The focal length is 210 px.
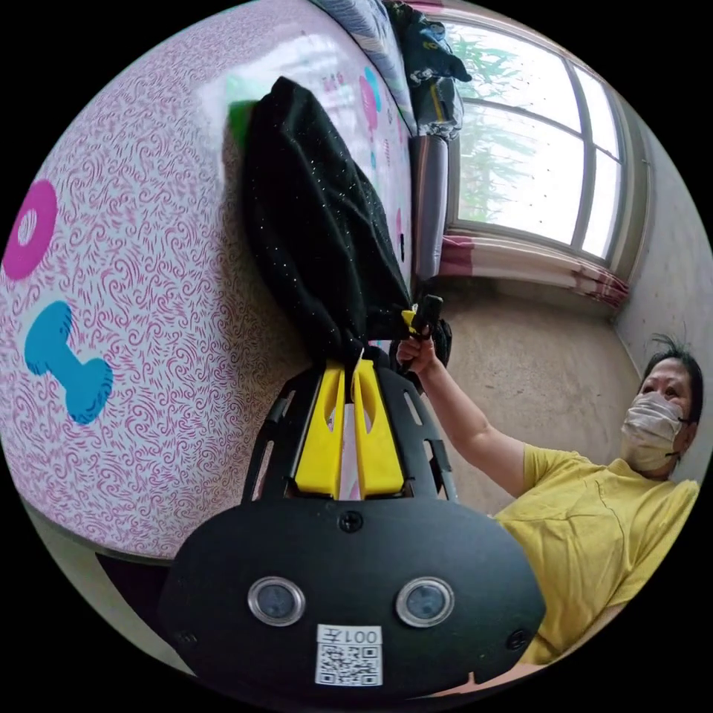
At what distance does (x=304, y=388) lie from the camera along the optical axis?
10.0cm

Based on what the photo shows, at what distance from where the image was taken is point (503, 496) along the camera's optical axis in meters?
0.764

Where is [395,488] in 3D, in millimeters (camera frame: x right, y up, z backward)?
(12, -42, -61)

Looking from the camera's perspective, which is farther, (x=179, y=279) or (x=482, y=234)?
(x=482, y=234)

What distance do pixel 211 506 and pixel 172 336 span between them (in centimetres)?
10.8

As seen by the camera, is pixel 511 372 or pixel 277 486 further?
pixel 511 372

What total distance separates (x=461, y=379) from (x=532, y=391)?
48.1 cm

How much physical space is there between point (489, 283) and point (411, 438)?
212.6cm

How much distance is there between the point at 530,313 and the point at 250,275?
206.1 cm

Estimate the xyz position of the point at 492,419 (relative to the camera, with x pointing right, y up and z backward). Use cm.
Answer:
(75.2, -32.0, -101.4)

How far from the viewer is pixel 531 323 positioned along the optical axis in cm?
135.4

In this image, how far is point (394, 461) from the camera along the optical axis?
6.9cm

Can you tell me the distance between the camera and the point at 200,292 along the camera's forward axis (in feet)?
0.287

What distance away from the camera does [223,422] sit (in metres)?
0.114

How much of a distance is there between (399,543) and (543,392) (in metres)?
1.499

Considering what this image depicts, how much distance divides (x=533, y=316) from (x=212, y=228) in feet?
6.844

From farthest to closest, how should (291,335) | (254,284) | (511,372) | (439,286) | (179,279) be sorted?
(439,286) → (511,372) → (291,335) → (254,284) → (179,279)

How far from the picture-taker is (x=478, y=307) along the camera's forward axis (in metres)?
1.555

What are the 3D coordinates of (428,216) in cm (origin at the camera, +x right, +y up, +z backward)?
(42.7, 89.9, -106.0)

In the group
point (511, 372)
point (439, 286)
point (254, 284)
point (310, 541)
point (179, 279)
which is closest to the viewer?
point (310, 541)

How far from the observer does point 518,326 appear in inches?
53.63

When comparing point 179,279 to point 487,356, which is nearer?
point 179,279

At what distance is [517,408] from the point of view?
1006 mm
